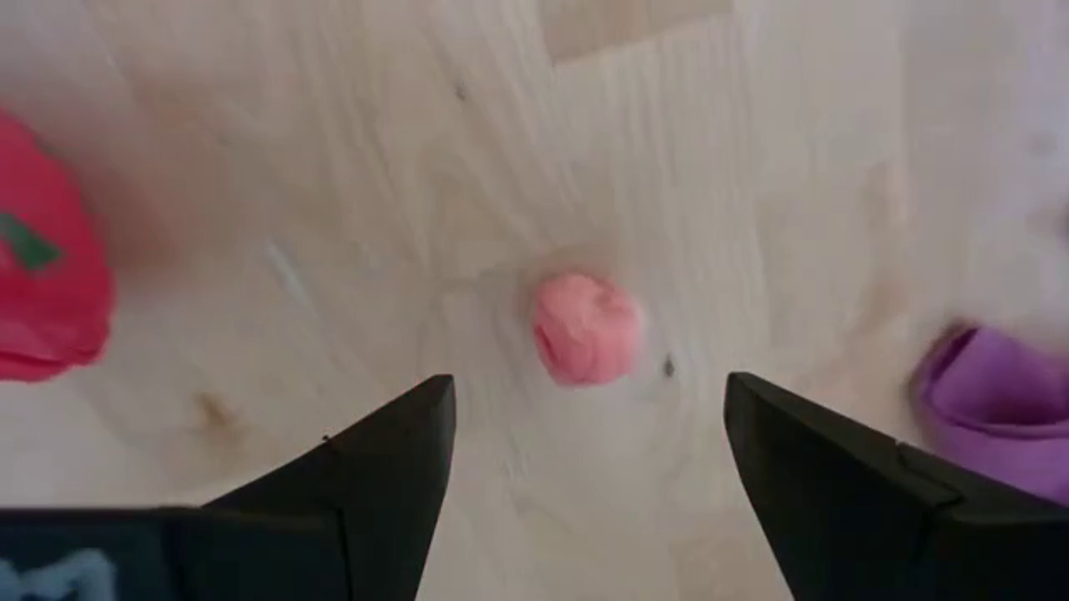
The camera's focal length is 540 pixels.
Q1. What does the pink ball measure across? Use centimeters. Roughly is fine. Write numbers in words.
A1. Three centimetres

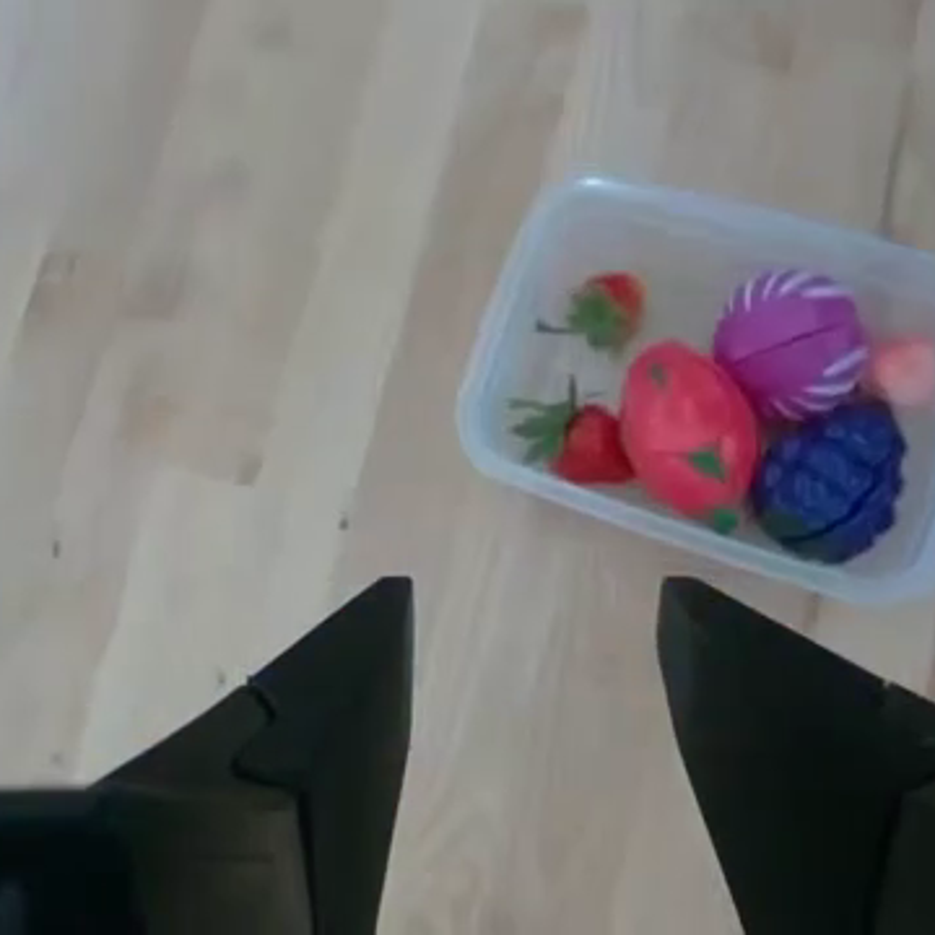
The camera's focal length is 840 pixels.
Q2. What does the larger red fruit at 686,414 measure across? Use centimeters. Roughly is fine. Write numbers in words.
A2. Five centimetres

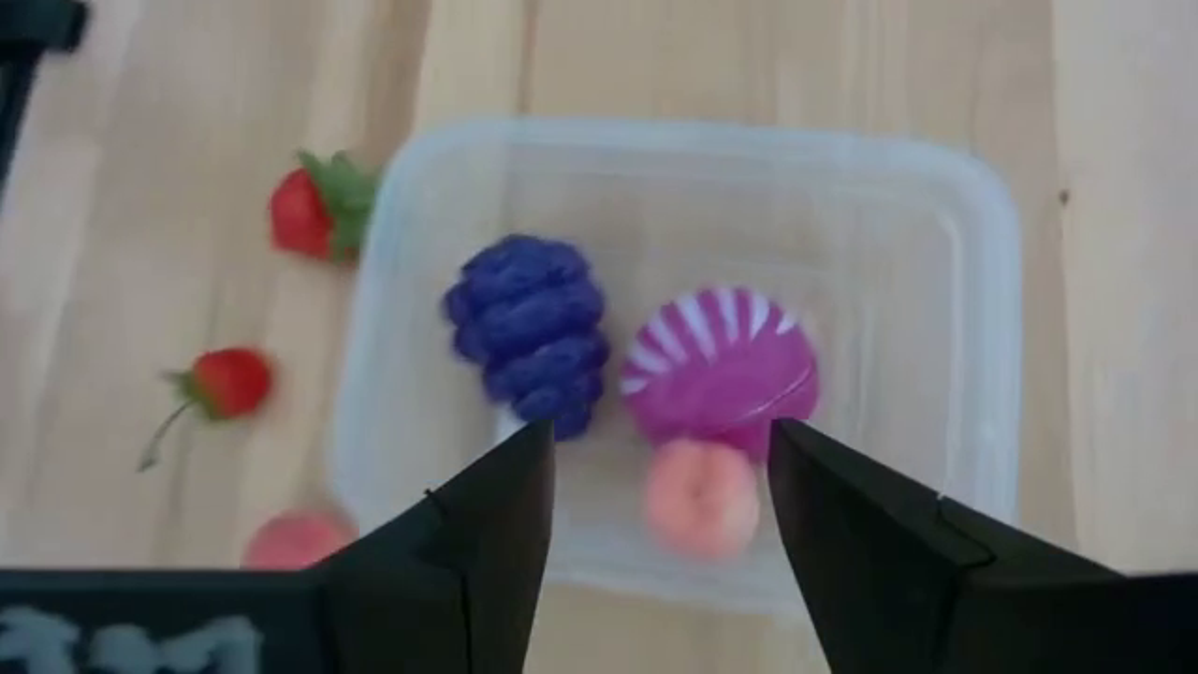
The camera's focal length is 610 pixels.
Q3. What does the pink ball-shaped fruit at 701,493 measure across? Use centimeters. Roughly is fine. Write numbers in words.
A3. Three centimetres

